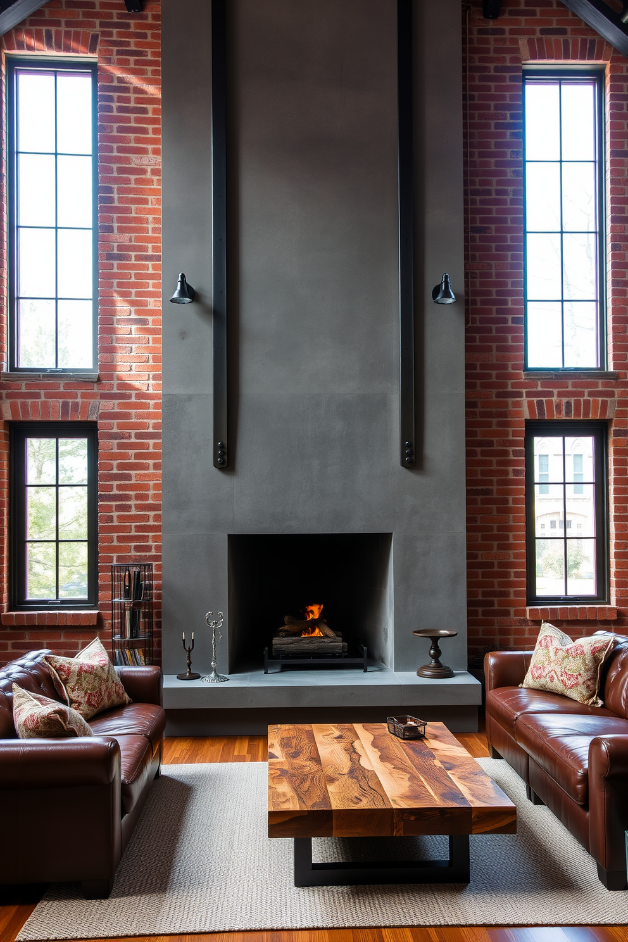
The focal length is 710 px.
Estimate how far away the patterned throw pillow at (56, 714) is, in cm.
279.9
